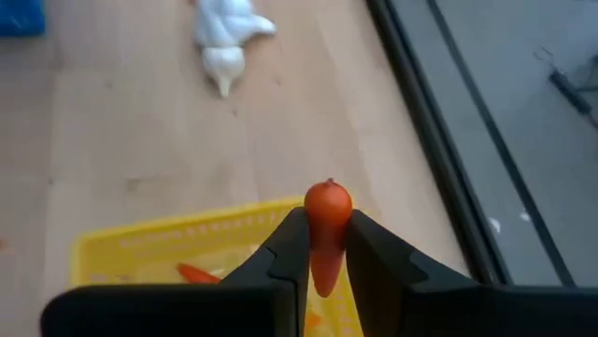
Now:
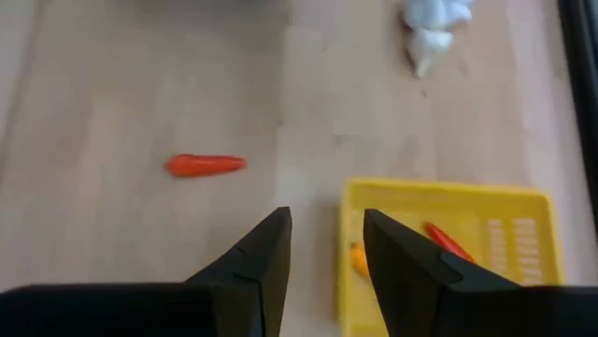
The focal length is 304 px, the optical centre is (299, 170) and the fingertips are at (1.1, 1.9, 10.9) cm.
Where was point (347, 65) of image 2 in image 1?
[136, 100]
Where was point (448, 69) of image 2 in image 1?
[261, 83]
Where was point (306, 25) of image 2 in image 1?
[79, 66]
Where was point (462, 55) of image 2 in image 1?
[275, 66]
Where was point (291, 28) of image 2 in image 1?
[62, 73]
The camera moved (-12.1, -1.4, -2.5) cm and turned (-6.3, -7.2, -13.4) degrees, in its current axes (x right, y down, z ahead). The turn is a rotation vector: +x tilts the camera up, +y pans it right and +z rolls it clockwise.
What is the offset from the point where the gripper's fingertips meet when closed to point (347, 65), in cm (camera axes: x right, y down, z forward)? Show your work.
In image 1: (136, 100)
Lens distortion: small
Without the rotation = (136, 100) rotated by (6.3, 7.2, 13.4) degrees = (201, 37)
Parallax in x = 201 − 347 = -146 px
Pixels from centre = 201 − 299 = -98 px
Depth = (focal length × move right − pixels from centre × move ahead) ÷ parallax = (304 × (-12.1) − (-98) × (-2.5)) ÷ (-146) = (-3678.4 − 245) ÷ (-146) = -3923.4 ÷ (-146) = 26.9 cm
Right of the camera = (x − centre x) × depth ÷ focal length = (347 − 299) × 26.9 ÷ 304 = 4.2 cm
Down from the camera = (y − centre y) × depth ÷ focal length = (65 − 170) × 26.9 ÷ 304 = -9.3 cm
Offset = (right, down, depth) − fingertips = (4.2, -9.3, 26.9) − (1.1, 1.9, 10.9) = (3.1, -11.2, 16.0) cm
Between the fingers? no
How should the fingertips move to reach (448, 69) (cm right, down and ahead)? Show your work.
In image 1: (261, 83)
Lens distortion: small
Without the rotation = (261, 83) rotated by (6.3, 7.2, 13.4) degrees = (324, 44)
Parallax in x = 324 − 448 = -124 px
Pixels from centre = 324 − 299 = 25 px
Depth = (focal length × move right − pixels from centre × move ahead) ÷ parallax = (304 × (-12.1) − 25 × (-2.5)) ÷ (-124) = (-3678.4 − (-62.5)) ÷ (-124) = -3615.9 ÷ (-124) = 29.2 cm
Right of the camera ≈ 14.5 cm
Down from the camera ≈ -9.8 cm
Offset = (right, down, depth) − fingertips = (14.5, -9.8, 29.2) − (1.1, 1.9, 10.9) = (13.4, -11.7, 18.3) cm
Between the fingers? no
